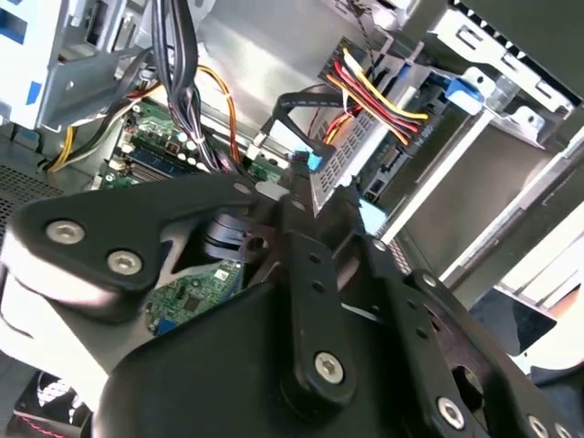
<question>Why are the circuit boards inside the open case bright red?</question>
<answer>The circuit boards are not bright red; they are green.</answer>
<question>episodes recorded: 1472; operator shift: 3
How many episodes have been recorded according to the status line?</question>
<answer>1472 episodes</answer>
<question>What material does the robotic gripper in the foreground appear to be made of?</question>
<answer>The gripper appears to be made mainly of black plastic, fastened with metal screws.</answer>
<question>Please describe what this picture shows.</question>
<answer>The picture shows a black robotic gripper in front of the open metal case of a computer, with green circuit boards and bundles of coloured cables visible inside.</answer>
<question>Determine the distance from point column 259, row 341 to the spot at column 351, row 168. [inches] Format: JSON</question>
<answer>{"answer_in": 5.8}</answer>
